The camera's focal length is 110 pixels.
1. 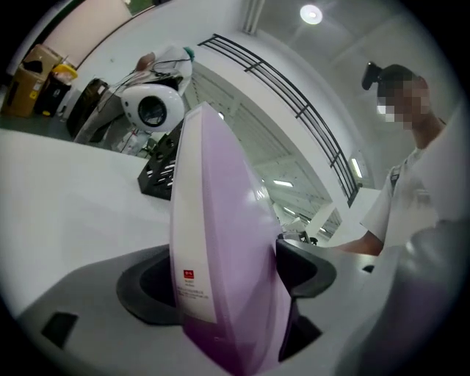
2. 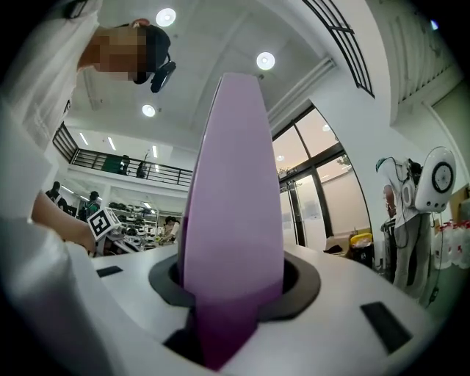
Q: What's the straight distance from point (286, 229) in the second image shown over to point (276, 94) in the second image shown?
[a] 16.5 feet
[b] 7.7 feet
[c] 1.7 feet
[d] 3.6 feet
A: [a] 16.5 feet
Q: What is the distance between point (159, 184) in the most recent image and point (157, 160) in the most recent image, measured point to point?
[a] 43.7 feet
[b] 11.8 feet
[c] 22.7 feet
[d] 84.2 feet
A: [b] 11.8 feet
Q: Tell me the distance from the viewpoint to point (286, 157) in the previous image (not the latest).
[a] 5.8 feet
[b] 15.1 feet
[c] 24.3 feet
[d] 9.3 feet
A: [d] 9.3 feet
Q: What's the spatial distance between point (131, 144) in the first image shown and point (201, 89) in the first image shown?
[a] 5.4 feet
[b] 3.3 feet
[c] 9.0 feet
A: [c] 9.0 feet
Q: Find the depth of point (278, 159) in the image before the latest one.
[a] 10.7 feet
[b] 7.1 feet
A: [a] 10.7 feet
